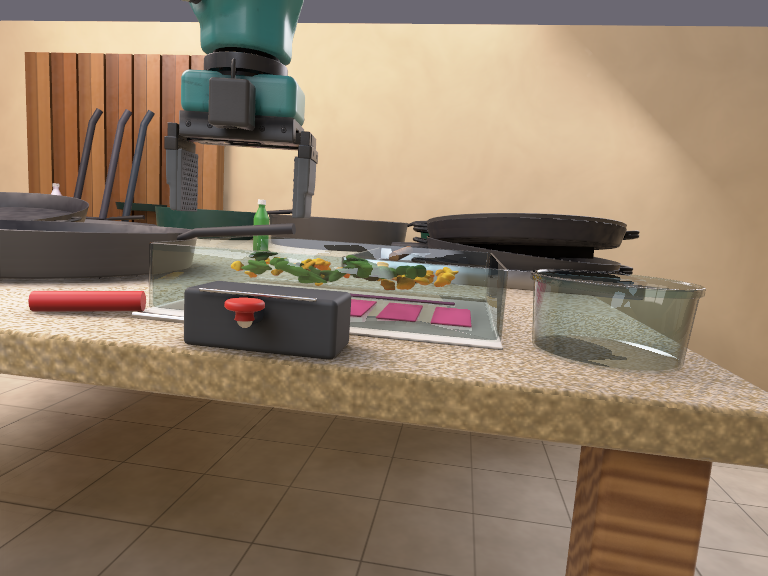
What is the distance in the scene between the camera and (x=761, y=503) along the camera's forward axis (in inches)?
68.89

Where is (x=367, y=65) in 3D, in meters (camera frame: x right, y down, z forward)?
(-0.087, -1.178, 2.671)

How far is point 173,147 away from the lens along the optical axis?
42.3 centimetres

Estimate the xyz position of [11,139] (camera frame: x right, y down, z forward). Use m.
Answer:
(-2.251, -0.897, 3.048)

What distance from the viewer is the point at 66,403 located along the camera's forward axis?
2.218 m

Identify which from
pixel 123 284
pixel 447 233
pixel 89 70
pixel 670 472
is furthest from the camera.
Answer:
pixel 89 70

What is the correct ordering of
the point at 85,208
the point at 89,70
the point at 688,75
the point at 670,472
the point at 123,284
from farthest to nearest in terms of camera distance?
the point at 89,70
the point at 688,75
the point at 85,208
the point at 123,284
the point at 670,472

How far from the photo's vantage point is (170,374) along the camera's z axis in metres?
0.503

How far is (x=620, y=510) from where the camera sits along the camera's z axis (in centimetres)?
50.0

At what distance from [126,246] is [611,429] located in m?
0.835

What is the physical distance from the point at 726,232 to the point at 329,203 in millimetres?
2031

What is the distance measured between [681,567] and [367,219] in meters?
2.397

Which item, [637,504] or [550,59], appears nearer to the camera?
[637,504]

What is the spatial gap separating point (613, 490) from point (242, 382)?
0.381 meters

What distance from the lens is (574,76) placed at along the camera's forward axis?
2.522 metres

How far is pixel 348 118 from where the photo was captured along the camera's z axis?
2720 mm

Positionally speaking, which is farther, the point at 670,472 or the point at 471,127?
the point at 471,127

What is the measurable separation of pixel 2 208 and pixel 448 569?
1897 mm

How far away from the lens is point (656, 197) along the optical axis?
8.306ft

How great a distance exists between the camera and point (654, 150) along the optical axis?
2.507 m

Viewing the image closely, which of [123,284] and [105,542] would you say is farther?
[105,542]

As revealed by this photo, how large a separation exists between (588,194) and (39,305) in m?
2.502

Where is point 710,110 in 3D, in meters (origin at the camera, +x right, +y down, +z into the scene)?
(1.583, -0.861, 2.447)
